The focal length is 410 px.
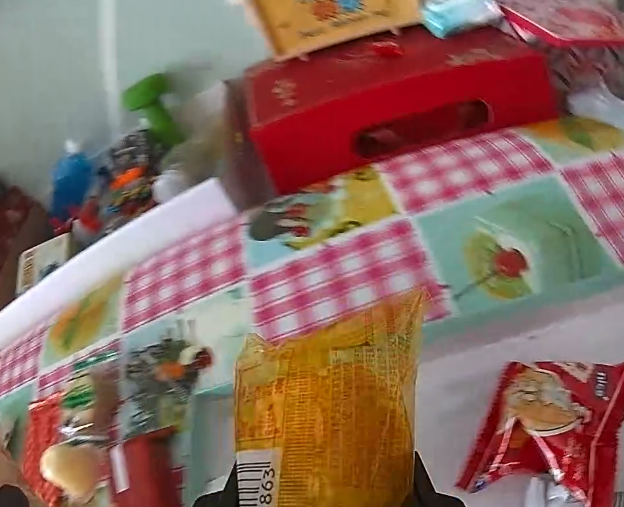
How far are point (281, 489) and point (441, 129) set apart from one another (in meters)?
0.40

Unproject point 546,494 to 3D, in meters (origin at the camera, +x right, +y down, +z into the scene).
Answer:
(0.108, 0.102, 0.136)

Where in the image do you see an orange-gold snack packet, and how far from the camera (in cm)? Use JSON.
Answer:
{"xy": [327, 437], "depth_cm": 8.5}

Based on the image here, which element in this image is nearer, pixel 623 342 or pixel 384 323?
pixel 384 323

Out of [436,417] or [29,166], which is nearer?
[436,417]

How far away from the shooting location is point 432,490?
83mm

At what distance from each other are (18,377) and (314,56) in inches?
20.70

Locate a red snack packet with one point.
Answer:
[554, 424]

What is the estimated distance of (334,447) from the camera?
3.31 inches

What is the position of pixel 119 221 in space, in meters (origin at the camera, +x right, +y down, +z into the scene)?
(-0.251, -0.054, 0.492)

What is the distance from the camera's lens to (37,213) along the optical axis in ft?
2.06

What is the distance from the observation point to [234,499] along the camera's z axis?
8.1cm

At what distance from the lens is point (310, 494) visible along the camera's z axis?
0.256 ft

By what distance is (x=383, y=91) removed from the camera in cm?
38.3

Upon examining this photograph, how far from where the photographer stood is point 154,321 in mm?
311

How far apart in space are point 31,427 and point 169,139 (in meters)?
0.45

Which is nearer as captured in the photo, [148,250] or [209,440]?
[209,440]

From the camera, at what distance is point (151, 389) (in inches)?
10.68

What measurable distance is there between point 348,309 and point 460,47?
352mm
